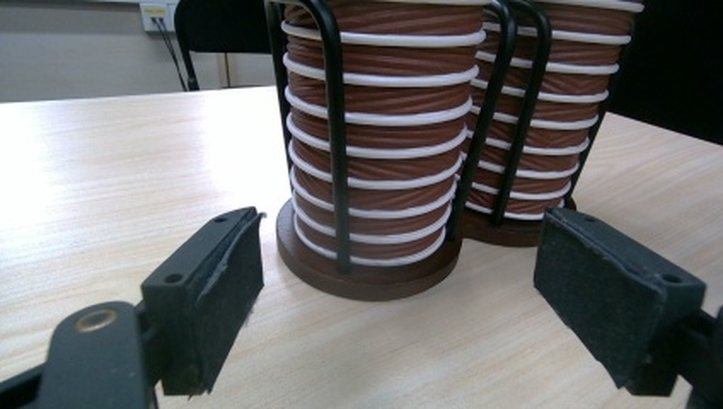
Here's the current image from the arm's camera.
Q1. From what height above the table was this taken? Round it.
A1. 5 inches

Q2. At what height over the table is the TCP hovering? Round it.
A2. 3 inches

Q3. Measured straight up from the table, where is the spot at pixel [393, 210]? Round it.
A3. 2 inches

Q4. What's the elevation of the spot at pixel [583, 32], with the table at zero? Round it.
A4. 5 inches

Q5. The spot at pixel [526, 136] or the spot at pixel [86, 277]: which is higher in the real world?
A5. the spot at pixel [526, 136]

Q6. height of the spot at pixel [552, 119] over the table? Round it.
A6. 3 inches

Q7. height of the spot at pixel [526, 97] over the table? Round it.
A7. 3 inches

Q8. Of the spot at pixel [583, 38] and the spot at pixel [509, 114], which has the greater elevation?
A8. the spot at pixel [583, 38]

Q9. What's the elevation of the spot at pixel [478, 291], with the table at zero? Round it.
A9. 0 inches

